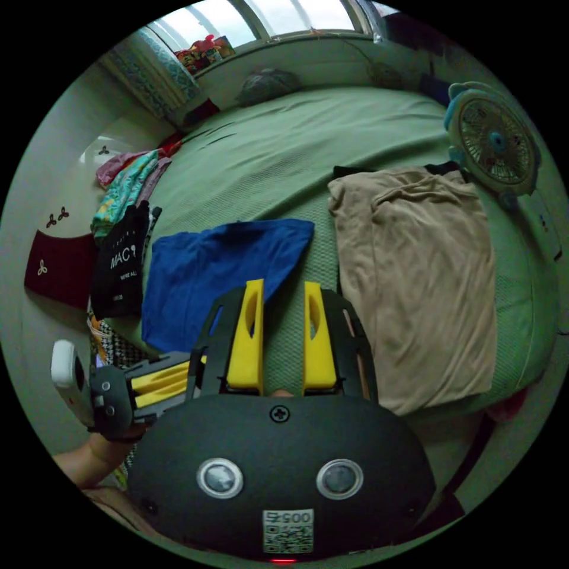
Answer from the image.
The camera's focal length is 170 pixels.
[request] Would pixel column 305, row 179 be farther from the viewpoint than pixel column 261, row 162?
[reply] no
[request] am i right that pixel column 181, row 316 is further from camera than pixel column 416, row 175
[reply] yes
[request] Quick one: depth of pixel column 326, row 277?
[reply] roughly 29.2 centimeters
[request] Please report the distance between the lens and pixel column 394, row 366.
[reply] roughly 18.6 centimeters
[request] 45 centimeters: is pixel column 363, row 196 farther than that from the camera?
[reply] no
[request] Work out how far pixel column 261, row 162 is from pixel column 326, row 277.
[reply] roughly 43.6 centimeters
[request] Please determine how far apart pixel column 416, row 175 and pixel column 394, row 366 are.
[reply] roughly 35.3 centimeters
